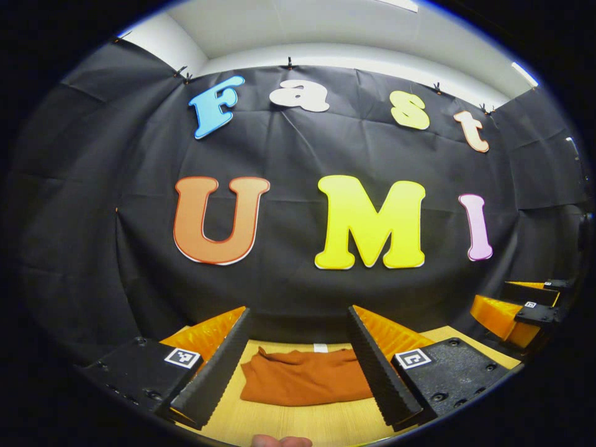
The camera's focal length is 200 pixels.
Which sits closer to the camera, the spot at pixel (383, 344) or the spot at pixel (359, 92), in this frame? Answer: the spot at pixel (383, 344)
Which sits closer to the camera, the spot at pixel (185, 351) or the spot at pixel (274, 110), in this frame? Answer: the spot at pixel (185, 351)
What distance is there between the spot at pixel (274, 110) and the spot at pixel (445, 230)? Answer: 74.1 cm
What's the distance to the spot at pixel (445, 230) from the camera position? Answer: 52.1 cm
